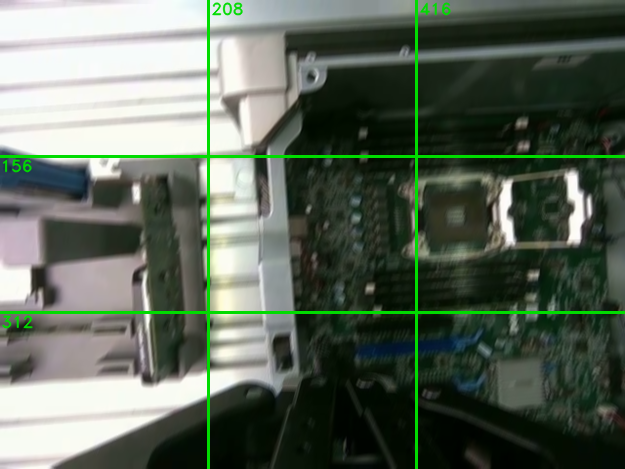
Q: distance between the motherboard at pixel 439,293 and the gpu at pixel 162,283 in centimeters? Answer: 24.1 centimeters.
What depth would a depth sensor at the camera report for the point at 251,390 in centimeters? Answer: 10.2 centimeters.
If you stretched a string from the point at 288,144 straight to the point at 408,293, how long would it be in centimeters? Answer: 19.8 centimeters.
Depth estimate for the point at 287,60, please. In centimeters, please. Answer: 20.2 centimeters.
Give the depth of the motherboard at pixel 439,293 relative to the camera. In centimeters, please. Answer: 35.2 centimeters.
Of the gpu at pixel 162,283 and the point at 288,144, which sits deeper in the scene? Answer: The gpu at pixel 162,283.
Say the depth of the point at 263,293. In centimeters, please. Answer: 20.3 centimeters.
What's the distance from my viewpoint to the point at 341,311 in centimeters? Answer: 35.4 centimeters.
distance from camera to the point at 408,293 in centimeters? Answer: 35.1 centimeters.
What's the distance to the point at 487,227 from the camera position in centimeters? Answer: 35.2 centimeters.
